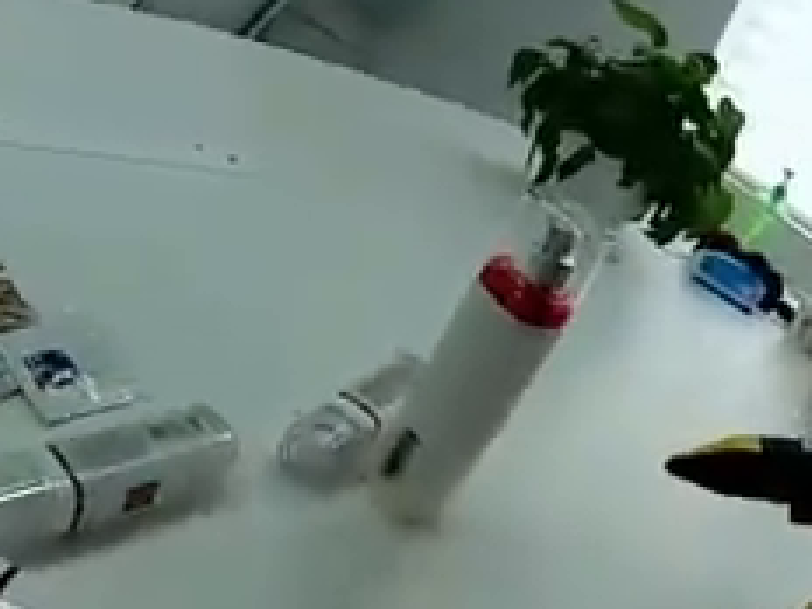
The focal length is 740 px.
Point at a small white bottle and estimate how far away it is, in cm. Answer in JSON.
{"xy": [516, 309], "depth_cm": 29.7}
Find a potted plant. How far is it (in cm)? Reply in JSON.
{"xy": [631, 124], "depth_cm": 91.2}
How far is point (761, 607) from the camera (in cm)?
39.0
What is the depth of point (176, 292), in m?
0.444
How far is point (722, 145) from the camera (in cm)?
95.1
